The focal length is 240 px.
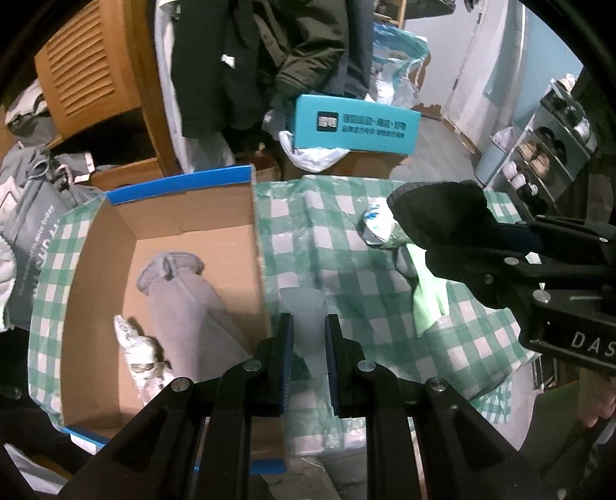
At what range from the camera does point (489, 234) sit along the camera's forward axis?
99 mm

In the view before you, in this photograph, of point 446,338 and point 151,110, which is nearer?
point 446,338

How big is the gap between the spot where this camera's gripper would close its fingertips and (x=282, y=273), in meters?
0.18

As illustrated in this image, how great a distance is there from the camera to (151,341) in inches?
8.51

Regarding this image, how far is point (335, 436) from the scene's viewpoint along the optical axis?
20.8 centimetres

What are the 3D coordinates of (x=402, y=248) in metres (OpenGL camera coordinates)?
(0.141, 0.016, -0.327)

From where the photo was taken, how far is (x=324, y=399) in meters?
0.23

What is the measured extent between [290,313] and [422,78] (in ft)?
6.30

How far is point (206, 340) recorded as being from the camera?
223 millimetres

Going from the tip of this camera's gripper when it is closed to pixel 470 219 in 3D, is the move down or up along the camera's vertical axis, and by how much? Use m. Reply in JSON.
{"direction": "up", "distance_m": 0.055}

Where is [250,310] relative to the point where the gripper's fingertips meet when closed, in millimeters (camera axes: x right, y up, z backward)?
(-71, -30, -160)

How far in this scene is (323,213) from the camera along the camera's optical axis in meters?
0.36

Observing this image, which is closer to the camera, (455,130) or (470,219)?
(470,219)

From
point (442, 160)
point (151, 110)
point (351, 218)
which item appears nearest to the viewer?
point (351, 218)

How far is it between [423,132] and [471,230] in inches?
66.28

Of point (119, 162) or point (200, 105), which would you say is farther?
point (119, 162)

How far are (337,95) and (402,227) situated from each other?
55.9 centimetres

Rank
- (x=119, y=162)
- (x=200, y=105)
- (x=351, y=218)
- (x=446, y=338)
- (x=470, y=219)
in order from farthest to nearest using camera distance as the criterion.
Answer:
1. (x=119, y=162)
2. (x=200, y=105)
3. (x=351, y=218)
4. (x=446, y=338)
5. (x=470, y=219)

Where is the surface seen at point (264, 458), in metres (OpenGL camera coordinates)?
(-0.033, -0.154, -0.132)

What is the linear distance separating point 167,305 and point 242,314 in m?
0.10

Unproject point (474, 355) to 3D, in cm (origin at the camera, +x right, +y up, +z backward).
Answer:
(25.6, -14.7, -27.1)

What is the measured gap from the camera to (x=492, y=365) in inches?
10.00

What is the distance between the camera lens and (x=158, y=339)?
0.702 feet

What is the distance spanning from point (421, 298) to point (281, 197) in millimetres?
269

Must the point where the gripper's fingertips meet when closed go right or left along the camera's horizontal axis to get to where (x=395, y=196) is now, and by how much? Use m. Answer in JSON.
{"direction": "right", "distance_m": 0.043}

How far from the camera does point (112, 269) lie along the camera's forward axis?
0.25 m

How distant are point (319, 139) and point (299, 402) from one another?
536 mm
